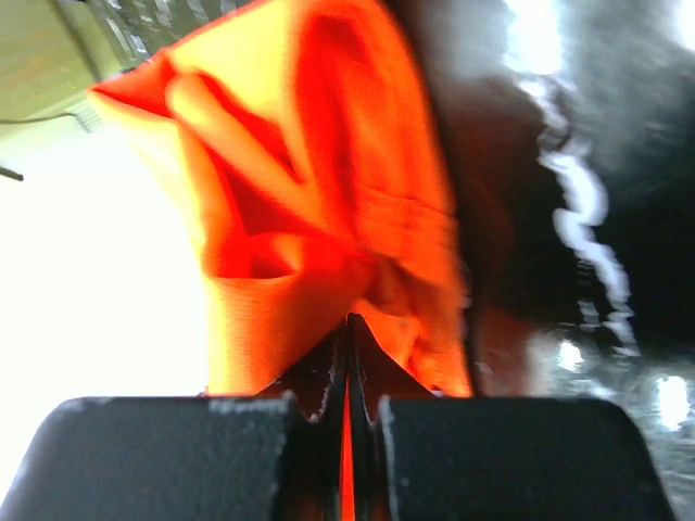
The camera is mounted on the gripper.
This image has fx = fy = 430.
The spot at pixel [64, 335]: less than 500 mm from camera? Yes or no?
No.
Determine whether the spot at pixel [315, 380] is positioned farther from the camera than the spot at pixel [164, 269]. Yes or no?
No.
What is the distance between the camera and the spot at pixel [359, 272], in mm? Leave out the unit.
115
